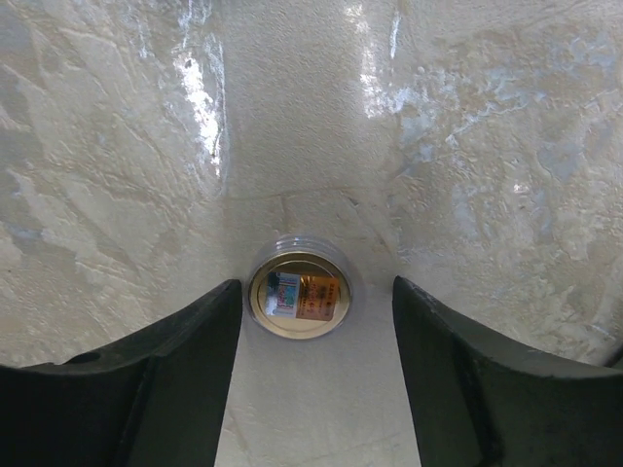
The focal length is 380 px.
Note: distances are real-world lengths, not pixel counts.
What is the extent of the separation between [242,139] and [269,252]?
43 millimetres

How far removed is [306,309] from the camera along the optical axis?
13.9cm

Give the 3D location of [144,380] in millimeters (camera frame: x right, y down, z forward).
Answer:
(-31, 25, 67)

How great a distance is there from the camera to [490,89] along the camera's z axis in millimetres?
124

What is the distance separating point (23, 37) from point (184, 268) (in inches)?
3.46

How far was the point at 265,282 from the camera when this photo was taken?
5.32 inches

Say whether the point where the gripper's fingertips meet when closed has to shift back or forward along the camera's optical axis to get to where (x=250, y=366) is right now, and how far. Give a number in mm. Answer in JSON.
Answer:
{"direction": "forward", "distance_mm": 19}

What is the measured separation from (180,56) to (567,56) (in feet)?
0.399

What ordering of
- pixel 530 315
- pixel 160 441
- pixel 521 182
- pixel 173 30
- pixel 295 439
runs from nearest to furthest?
1. pixel 160 441
2. pixel 173 30
3. pixel 521 182
4. pixel 530 315
5. pixel 295 439

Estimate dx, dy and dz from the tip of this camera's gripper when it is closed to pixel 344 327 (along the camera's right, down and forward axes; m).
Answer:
(0.012, 0.019, 0.011)

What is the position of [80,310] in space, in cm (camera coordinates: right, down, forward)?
(-9.8, 2.9, 15.5)

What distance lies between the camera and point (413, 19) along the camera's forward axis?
0.115 meters

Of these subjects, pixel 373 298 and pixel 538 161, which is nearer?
pixel 538 161

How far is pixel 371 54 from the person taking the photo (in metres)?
0.119

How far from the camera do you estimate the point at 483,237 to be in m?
0.145

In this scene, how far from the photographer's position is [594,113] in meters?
0.127

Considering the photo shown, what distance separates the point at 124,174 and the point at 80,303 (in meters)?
0.060

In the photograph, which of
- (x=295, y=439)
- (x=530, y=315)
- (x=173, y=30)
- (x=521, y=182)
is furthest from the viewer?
(x=295, y=439)

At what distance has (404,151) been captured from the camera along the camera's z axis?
13.1cm

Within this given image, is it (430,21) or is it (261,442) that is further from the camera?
(261,442)

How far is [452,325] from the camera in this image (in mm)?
94

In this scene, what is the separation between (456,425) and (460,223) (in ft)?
0.263

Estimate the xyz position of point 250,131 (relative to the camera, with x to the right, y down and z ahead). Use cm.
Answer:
(-2.3, -3.6, 12.8)

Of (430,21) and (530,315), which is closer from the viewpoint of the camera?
(430,21)

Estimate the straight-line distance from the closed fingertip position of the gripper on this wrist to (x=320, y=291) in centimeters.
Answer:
1.3

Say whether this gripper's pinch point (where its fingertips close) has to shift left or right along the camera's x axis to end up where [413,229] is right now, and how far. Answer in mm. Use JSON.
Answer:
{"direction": "right", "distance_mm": 36}
